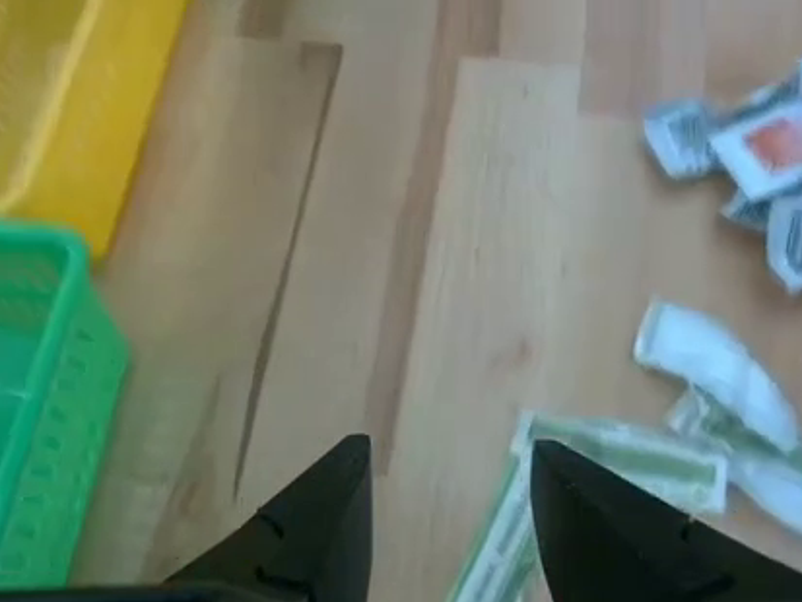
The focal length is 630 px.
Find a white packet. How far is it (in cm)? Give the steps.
Position in the image: (688, 346)
Edge pixels: (644, 322), (794, 415)
Apparent size = √((794 - 644)² + (415 - 322)²) = 176 px
Real size ≈ 4.9 cm
Distance = focal length × real size / apparent size = 630 × 4.9 / 176 = 17.5 cm
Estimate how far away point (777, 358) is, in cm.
19.0
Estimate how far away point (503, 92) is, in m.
0.224
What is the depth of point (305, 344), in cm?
20.0
